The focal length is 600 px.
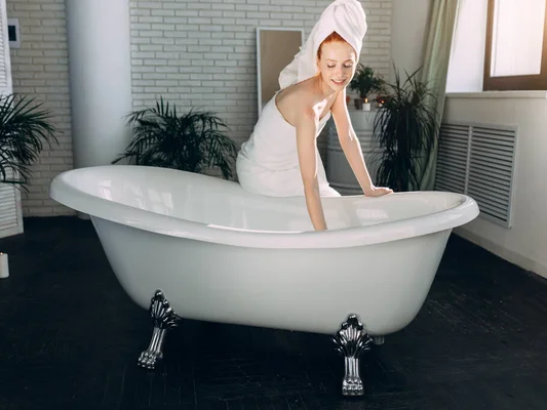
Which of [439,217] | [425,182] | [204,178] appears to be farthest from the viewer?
[425,182]

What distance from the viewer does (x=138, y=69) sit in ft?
17.3

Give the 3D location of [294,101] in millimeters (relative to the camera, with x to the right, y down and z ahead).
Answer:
(89, -449, 2629)

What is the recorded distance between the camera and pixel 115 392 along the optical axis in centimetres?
226

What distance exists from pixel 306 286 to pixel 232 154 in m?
3.43

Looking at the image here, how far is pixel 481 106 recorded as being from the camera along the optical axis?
13.9 ft

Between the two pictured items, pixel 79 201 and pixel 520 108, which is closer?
pixel 79 201

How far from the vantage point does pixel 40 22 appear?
508 centimetres

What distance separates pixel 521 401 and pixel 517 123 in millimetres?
2125

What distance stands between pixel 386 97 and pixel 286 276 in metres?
2.80

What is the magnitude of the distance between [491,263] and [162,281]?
7.93 feet

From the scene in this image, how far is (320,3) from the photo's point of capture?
5.41m

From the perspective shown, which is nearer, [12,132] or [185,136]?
[12,132]

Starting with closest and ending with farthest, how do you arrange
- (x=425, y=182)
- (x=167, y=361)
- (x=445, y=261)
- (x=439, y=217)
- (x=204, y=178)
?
(x=439, y=217) → (x=167, y=361) → (x=204, y=178) → (x=445, y=261) → (x=425, y=182)

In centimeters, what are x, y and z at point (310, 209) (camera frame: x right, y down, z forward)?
(14, 2, 236)

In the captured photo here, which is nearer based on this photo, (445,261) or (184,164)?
(445,261)

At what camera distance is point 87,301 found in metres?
3.25

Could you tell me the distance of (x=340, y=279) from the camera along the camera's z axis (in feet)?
7.02

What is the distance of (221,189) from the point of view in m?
3.17

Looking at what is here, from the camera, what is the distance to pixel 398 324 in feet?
7.53

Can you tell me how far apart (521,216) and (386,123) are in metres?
1.24

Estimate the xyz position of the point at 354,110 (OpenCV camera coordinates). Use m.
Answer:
(0.66, -0.78, 4.93)

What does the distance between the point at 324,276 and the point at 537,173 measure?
2.12 metres
